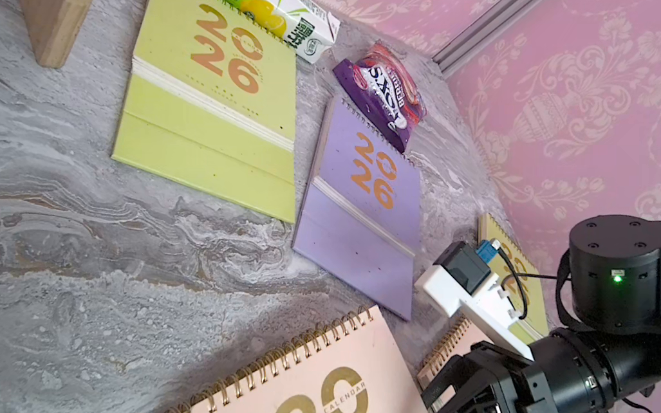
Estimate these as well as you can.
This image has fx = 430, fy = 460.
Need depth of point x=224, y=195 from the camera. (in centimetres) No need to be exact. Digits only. 36
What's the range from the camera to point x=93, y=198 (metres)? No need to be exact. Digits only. 0.29
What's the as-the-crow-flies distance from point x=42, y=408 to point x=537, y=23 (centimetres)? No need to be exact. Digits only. 88
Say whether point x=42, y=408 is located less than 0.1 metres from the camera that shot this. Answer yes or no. No.
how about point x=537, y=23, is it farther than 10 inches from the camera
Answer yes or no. Yes.
